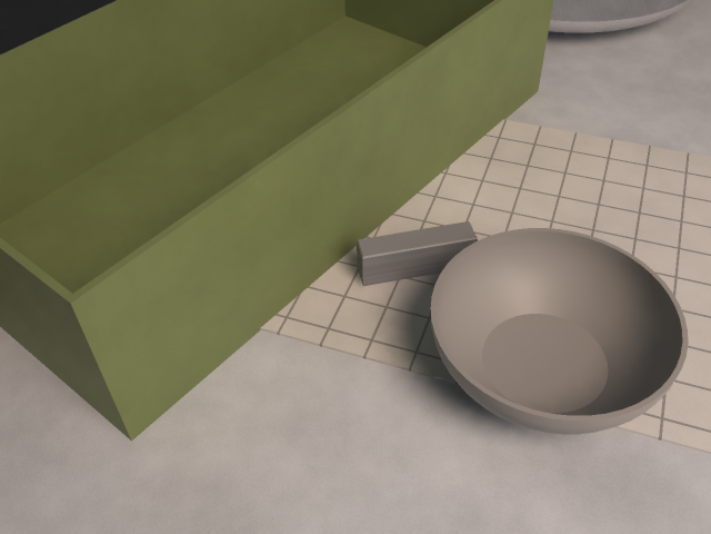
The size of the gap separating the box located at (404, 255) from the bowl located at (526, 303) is 2.1 cm.
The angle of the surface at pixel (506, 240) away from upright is 7 deg.
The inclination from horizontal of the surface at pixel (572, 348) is 0 deg.
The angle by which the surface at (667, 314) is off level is 79 deg.
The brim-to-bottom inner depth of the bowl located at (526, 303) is 3.7 cm.
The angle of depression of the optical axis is 46 deg.
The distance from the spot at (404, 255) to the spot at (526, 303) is 7.1 cm.
